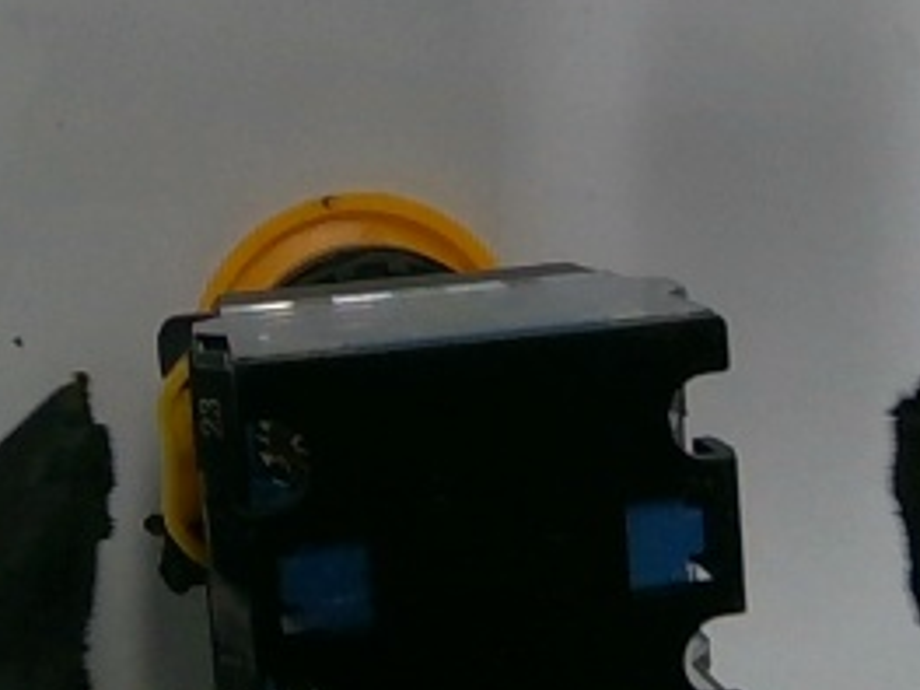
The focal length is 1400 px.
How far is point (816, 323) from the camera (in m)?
0.17
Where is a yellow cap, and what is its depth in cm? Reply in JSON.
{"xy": [344, 239], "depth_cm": 15.8}
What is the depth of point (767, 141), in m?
0.17
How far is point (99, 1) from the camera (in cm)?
16.1
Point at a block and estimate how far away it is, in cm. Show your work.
Position in the image: (470, 544)
Edge pixels: (203, 563), (737, 492)
Span in pixels = √((737 - 203)² + (563 - 492)²) = 539 px
True span ≈ 3.6 cm
Depth = focal length · true span / span in pixels = 1400 · 3.6 / 539 = 9.4 cm
